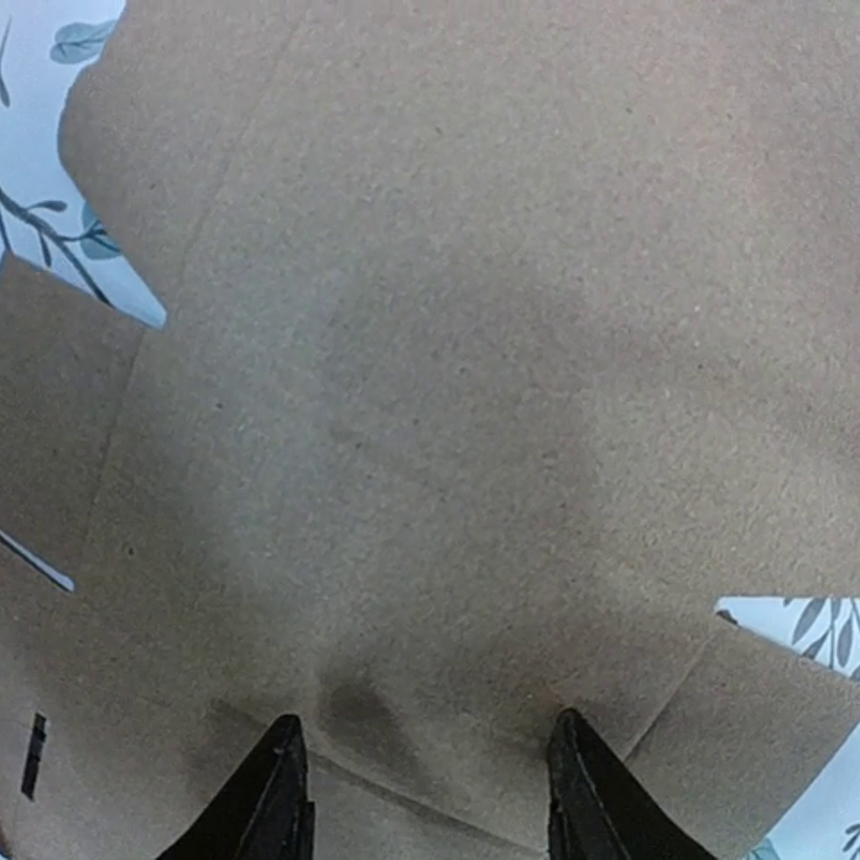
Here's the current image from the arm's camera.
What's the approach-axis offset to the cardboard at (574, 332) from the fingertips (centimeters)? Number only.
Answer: 2.2
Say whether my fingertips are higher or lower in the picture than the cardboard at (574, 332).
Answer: lower
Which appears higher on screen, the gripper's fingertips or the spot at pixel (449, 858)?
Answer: the gripper's fingertips
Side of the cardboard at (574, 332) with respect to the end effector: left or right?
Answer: right
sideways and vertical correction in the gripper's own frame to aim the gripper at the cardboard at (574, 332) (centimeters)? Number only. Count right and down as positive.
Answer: [2.1, -6.3]
